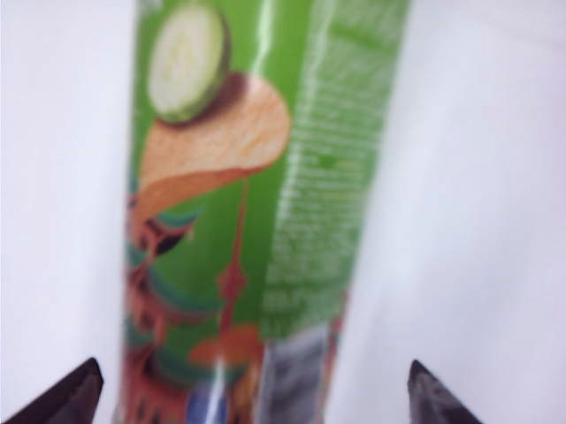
Calculate the distance from the spot at 424,109 to the spot at 386,310. [cm] Answer: I get 7.6 cm.
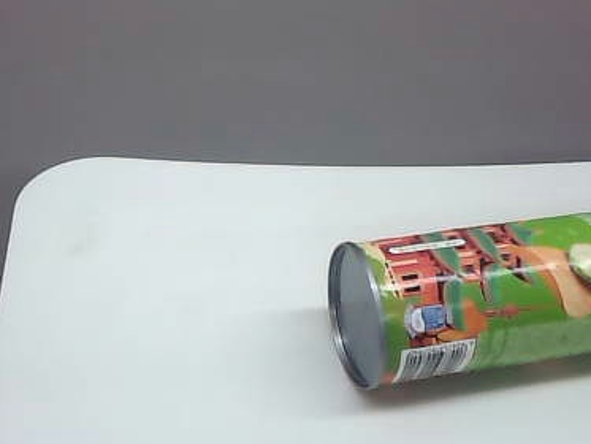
Calculate the distance from the spot at 320,222 to the spot at 433,110. [cm] Answer: I get 49.0 cm.
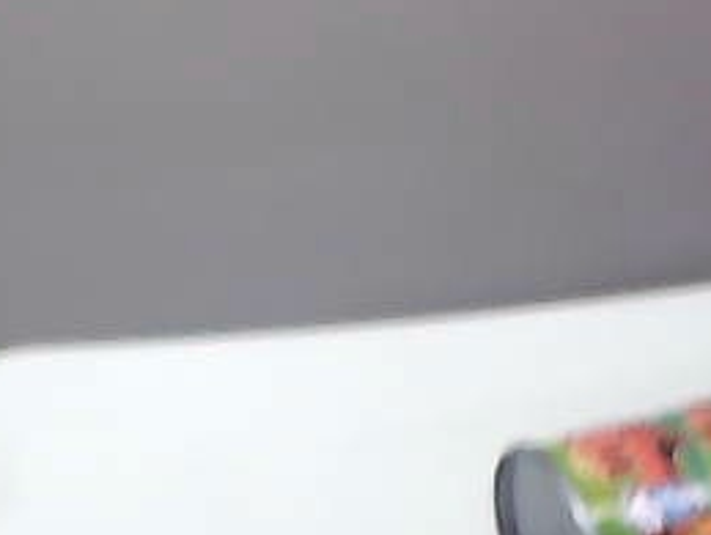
Calculate the distance from the spot at 190,133 to the spot at 281,174. [cm] Answer: I get 7.0 cm.
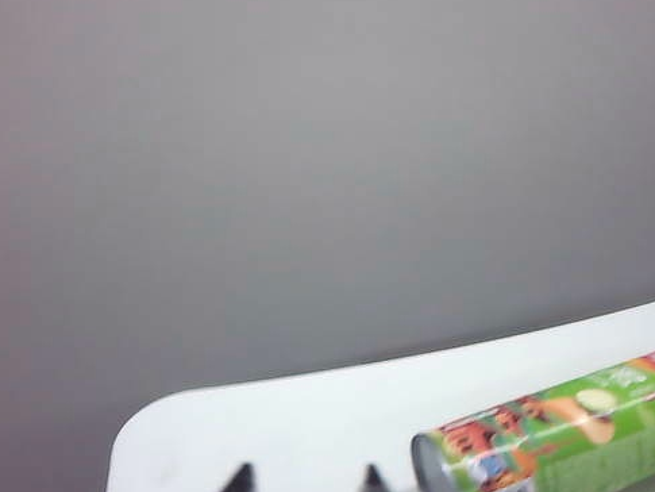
Calculate the distance from the spot at 504,19 to the spot at 150,97. [cm] Answer: I get 42.9 cm.
